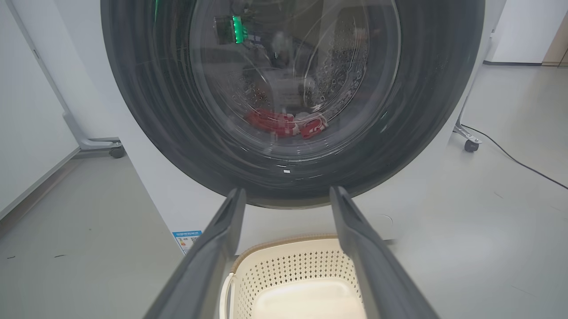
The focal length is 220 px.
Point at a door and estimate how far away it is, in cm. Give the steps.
Pixel: (146, 111)
Edge pixels: (126, 104), (453, 104)
Apparent span = 453 − 126 = 327 px
True span ≈ 41.9 cm
Depth = focal length × true span / apparent span = 220 × 41.9 / 327 = 28.2 cm
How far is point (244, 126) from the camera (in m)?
0.352
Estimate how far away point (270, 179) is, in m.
0.335
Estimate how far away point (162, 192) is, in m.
0.368
